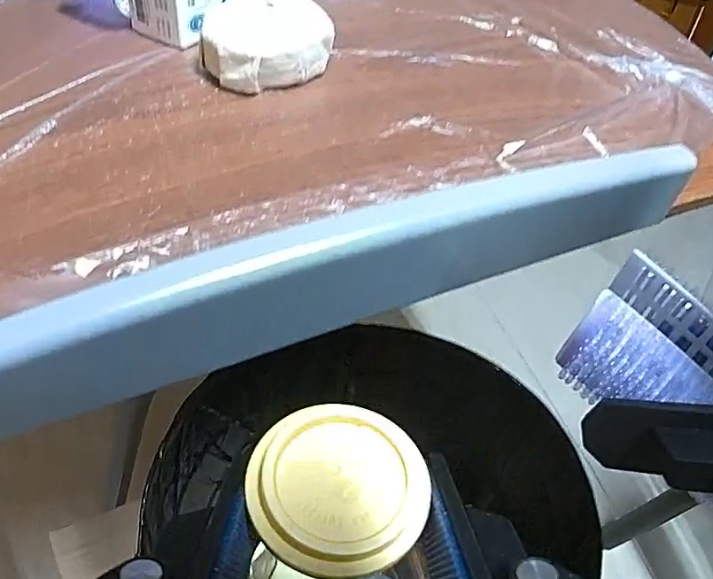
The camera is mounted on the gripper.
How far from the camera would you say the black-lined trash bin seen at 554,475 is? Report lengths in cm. 27.6
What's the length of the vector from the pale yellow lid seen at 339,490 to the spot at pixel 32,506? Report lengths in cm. 82.5
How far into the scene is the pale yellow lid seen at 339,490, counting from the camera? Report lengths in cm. 9.6
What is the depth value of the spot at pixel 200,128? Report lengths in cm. 18.9
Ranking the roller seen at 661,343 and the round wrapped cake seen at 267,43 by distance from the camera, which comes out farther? round wrapped cake
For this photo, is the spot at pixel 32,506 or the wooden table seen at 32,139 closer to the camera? wooden table seen at 32,139
